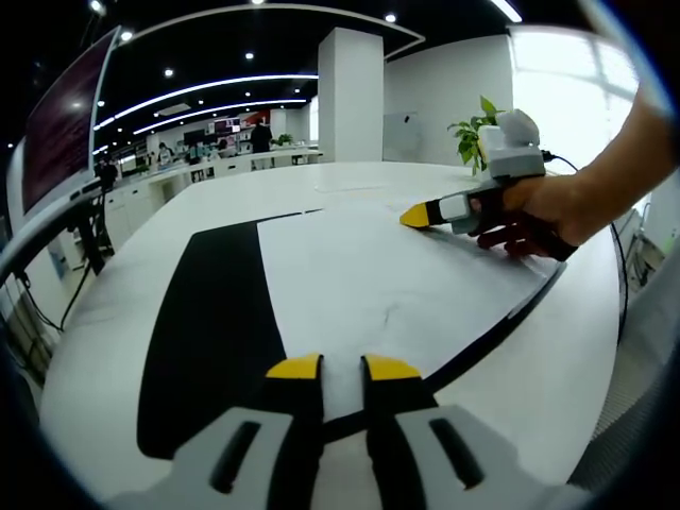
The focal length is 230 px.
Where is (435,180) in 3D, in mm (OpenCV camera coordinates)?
(319, -258, 694)

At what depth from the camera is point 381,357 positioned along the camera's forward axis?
113 millimetres

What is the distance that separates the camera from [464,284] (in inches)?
6.77

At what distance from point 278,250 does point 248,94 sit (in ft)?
22.49

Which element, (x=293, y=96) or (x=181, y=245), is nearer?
(x=181, y=245)

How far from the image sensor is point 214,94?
13.103ft

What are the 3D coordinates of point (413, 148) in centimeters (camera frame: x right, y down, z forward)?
(106.8, -159.8, 296.1)

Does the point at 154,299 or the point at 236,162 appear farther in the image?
the point at 236,162

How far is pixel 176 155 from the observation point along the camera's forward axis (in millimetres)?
3919

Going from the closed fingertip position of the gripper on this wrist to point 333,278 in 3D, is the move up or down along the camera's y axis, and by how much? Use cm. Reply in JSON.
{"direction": "up", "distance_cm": 3.8}

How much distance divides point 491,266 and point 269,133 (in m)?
4.70

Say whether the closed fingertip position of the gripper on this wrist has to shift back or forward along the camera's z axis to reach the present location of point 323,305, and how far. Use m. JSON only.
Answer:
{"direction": "forward", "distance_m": 0.047}

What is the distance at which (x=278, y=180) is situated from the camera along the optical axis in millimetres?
661

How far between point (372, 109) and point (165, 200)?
2889mm

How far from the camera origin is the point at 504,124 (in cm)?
14.6

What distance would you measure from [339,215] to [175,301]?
24.6cm

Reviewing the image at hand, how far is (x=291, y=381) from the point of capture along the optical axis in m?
0.09

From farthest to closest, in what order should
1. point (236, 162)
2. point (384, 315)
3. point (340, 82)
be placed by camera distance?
point (340, 82) → point (236, 162) → point (384, 315)

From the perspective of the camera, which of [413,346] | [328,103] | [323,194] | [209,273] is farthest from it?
[328,103]

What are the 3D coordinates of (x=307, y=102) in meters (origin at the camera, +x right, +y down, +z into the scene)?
(-1.068, -4.674, 5.654)

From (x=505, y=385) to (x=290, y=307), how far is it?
6.34 inches

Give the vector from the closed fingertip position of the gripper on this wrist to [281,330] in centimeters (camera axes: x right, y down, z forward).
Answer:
(-4.5, -0.7, 2.6)

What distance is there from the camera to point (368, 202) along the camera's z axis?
1.213 ft

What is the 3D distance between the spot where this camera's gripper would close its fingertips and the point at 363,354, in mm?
12

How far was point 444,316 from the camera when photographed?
0.471 feet

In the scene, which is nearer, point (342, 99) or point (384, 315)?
point (384, 315)

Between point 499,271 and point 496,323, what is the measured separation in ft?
0.25
